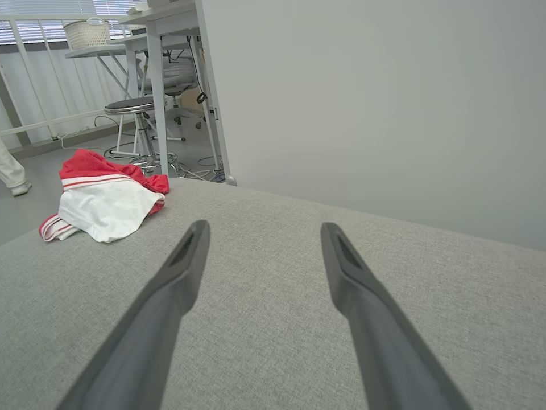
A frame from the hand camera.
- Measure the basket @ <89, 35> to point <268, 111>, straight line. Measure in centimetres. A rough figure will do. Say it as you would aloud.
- one hundred seventy-three centimetres
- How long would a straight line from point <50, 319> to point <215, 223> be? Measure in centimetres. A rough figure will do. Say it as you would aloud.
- twenty-two centimetres
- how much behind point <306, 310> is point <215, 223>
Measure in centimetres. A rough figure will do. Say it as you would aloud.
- fifteen centimetres
